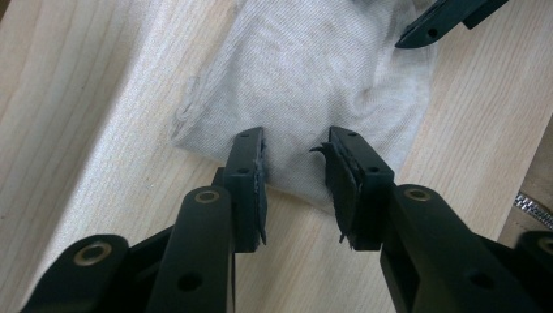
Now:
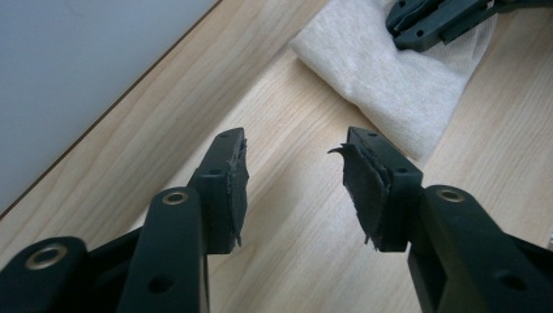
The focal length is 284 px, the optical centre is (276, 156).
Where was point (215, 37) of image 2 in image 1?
[16, 78]
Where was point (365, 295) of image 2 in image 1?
out of view
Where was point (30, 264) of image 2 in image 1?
on the gripper
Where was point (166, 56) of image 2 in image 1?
out of view
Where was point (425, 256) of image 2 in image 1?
on the gripper
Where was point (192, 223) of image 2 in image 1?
on the gripper
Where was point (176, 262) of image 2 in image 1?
on the gripper
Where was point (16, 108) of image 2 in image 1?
out of view
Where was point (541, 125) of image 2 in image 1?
[493, 93]
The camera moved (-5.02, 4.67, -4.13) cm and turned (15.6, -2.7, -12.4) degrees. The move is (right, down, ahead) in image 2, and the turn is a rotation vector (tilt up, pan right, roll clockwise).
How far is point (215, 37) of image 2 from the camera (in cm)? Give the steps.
Match in image 1: (16, 78)
Lens distortion: small
With the camera's turn undone = (16, 78) rotated by (-15.6, 2.7, 12.4) degrees = (66, 111)
Parallax in x = 66 - 215 = -149 px
Pixels from centre = 66 - 276 = -210 px
Depth = (focal length × move right - pixels from centre × move ahead) / parallax = (284 × (-5.02) - (-210) × (-4.13)) / (-149) = (-1425.68 - 867.3) / (-149) = -2292.98 / (-149) = 15.4 cm
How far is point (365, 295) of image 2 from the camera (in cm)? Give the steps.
Match in image 1: out of view, so can't triangulate
Estimated depth ≈ 13.4 cm
